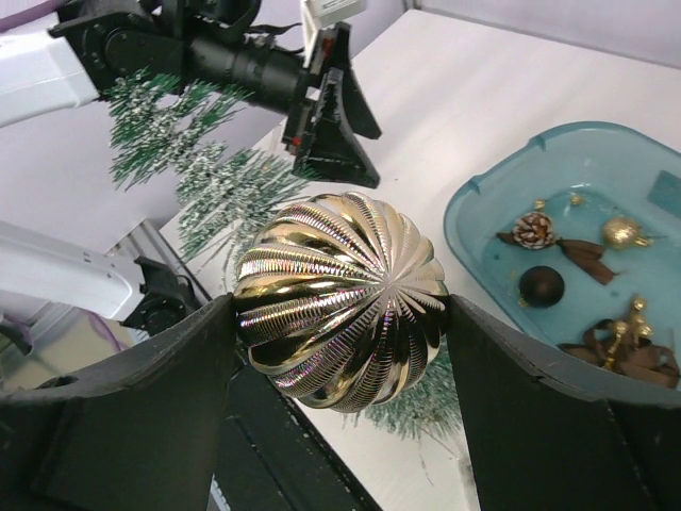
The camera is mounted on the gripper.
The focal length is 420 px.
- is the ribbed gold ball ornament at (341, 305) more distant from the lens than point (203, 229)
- No
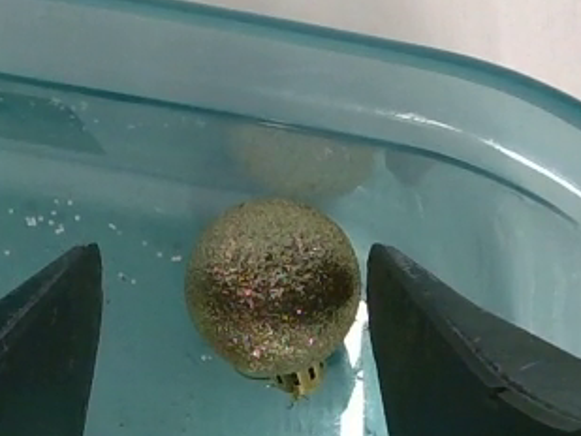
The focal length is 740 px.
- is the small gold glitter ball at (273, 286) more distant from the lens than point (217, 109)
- Yes
